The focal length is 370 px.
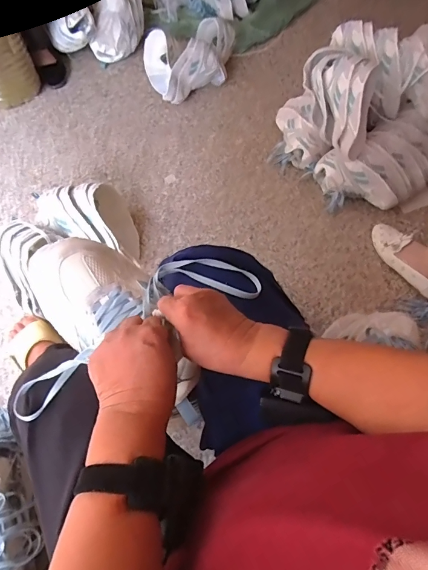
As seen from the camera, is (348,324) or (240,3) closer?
(348,324)

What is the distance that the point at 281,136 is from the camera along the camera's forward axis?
115.5 centimetres

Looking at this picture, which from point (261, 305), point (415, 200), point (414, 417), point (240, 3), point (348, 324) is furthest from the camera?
point (240, 3)

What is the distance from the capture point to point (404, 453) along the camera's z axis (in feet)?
0.819

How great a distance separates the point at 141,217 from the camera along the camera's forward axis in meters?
1.029

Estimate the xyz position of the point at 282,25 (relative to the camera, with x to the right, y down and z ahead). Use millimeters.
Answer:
(261, -987, 1418)

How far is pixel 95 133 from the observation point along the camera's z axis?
114.8 centimetres

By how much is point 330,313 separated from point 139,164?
0.690m

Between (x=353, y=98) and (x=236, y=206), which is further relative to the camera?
(x=236, y=206)

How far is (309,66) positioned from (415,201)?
0.478 meters

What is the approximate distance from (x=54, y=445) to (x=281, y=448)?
23.8 centimetres

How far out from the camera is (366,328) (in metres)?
0.686

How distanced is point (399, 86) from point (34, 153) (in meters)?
1.035

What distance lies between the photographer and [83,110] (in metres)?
1.186

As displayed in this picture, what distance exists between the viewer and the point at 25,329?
83.8 centimetres

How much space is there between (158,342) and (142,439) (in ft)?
0.276

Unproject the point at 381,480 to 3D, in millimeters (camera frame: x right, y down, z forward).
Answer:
(107, 125, 238)

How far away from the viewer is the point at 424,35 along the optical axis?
119.7 cm

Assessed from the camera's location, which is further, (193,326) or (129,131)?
(129,131)

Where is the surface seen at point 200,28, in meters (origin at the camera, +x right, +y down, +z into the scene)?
(-0.047, -0.881, 1.278)

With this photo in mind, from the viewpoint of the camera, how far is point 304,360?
340 mm

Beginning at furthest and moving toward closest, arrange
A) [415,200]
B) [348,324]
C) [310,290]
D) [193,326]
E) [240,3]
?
1. [240,3]
2. [415,200]
3. [310,290]
4. [348,324]
5. [193,326]

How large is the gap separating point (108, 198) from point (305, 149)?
54.6 centimetres
